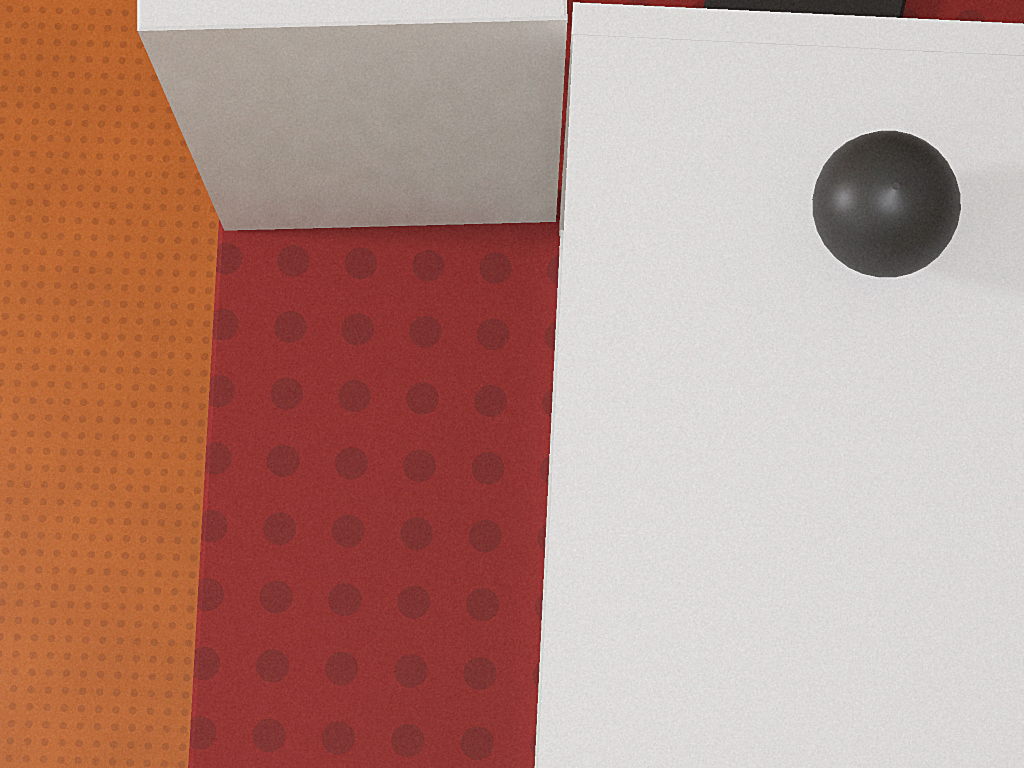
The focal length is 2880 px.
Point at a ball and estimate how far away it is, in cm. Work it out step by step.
Pixel: (886, 204)
Endpoints: (812, 204), (960, 204)
Size in the image = 960 - 812 = 148 px
Real size: about 4.2 cm
Distance = focal length * real size / size in the image = 2880 * 4.2 / 148 = 81.7 cm
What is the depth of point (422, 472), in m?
1.113
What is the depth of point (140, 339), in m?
1.905
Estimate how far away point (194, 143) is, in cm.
99.8
